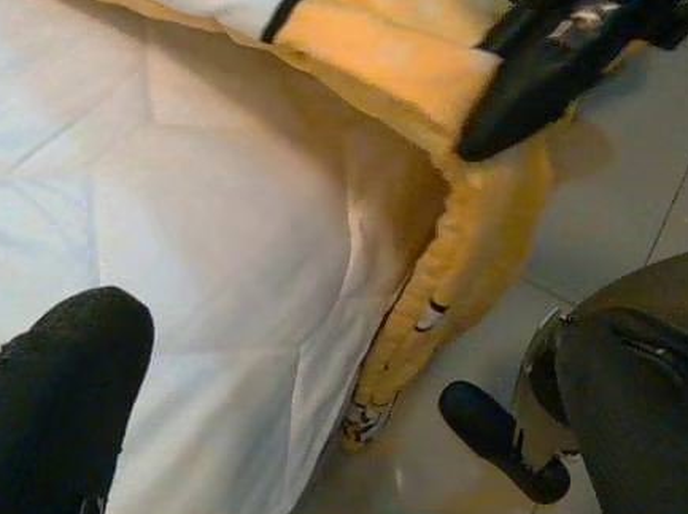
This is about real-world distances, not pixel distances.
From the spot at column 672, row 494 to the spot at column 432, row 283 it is 9.3 inches.
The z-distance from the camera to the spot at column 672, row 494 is 2.9 inches.
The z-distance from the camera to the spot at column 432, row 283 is 12.2 inches.
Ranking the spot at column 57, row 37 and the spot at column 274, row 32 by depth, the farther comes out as the spot at column 57, row 37.
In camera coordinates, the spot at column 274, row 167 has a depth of 11.0 inches.
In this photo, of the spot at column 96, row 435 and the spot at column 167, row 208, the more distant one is the spot at column 167, row 208.
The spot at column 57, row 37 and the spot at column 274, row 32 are 5.0 inches apart.
